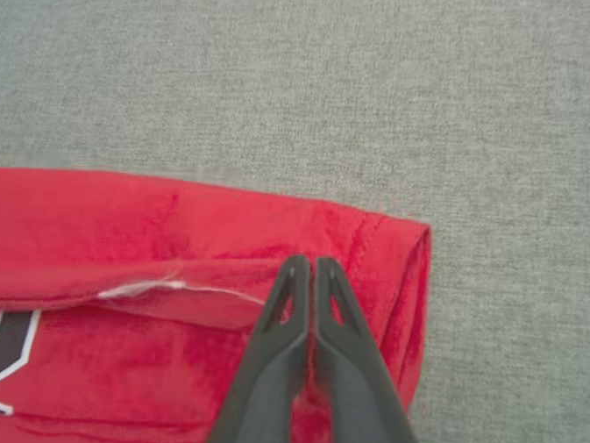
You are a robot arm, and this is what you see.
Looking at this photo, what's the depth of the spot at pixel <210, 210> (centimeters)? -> I'd estimate 14.8cm.
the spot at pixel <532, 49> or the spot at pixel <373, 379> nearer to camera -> Should be the spot at pixel <373, 379>.
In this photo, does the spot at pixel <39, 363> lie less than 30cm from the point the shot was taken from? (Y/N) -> Y.
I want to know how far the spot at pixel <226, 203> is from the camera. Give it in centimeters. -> Roughly 14.9cm from the viewpoint.
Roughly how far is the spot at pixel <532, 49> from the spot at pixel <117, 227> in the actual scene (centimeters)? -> About 16.5cm apart.
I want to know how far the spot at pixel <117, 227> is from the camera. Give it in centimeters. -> Looks like 15.5cm.
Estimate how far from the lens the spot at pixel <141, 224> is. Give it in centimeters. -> It's about 15.3cm away.
